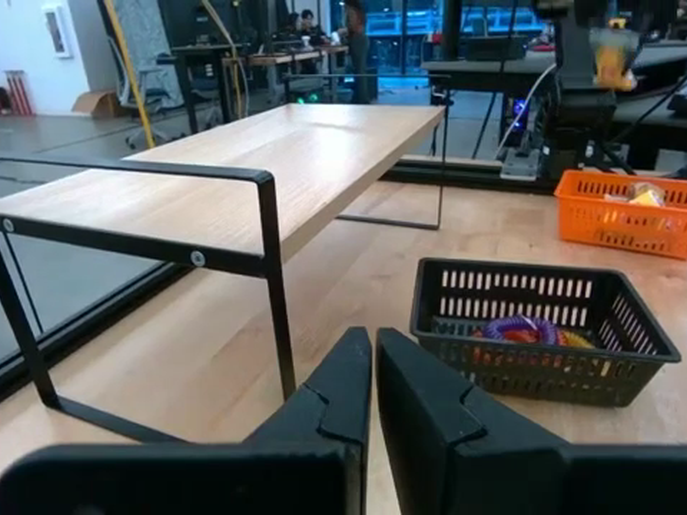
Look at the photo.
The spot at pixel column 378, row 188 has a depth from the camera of 761 mm.
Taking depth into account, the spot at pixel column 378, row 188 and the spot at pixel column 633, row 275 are 394 mm apart.
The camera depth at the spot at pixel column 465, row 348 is 304 mm.
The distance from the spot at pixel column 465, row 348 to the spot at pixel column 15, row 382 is 336 mm.
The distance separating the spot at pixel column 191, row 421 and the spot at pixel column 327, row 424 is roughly 286 mm.
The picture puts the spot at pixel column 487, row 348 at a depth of 301 mm.
